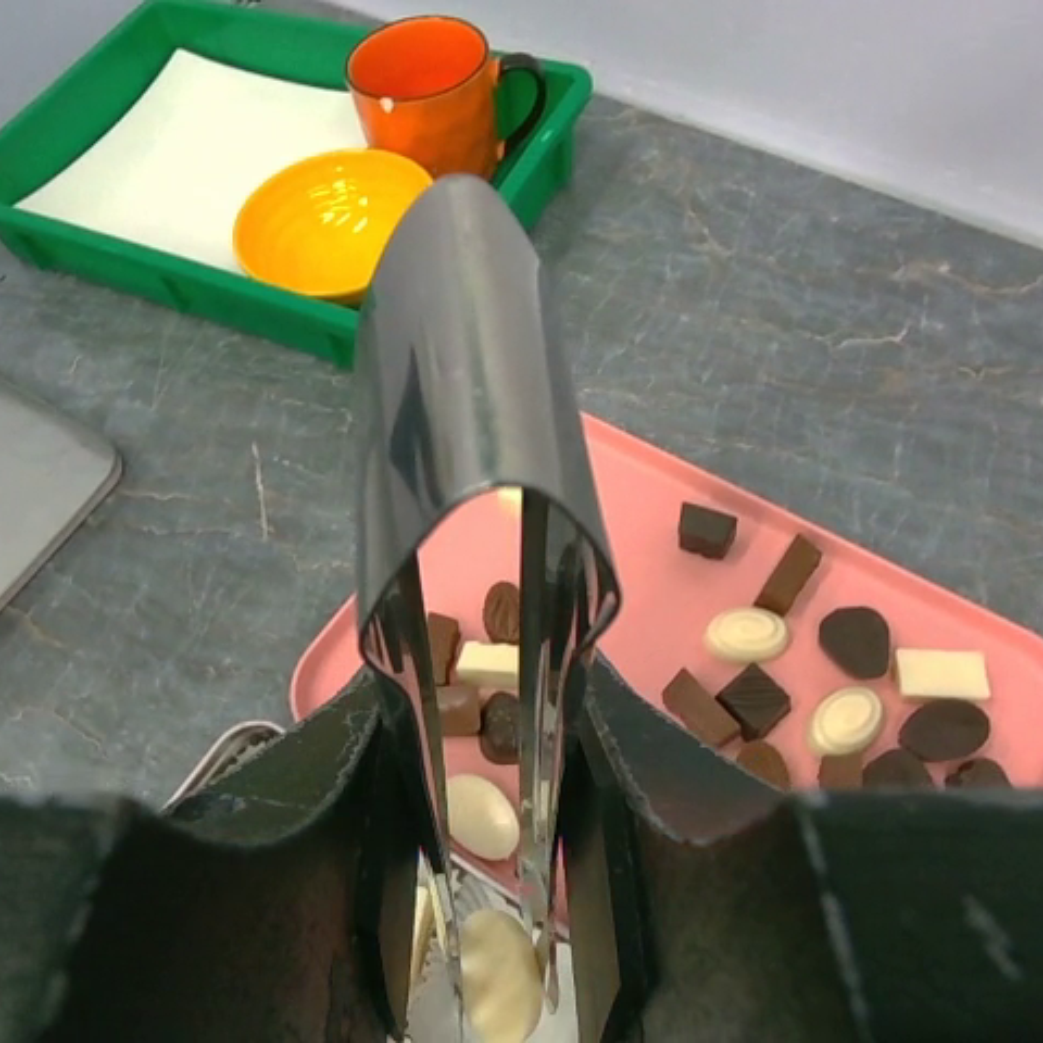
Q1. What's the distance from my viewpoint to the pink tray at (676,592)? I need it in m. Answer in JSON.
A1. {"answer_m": 0.41}

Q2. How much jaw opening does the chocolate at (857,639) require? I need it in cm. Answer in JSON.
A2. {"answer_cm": 3}

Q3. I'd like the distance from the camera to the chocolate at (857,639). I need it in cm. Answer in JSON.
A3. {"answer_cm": 38}

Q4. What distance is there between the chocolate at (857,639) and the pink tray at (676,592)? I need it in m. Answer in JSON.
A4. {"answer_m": 0.08}

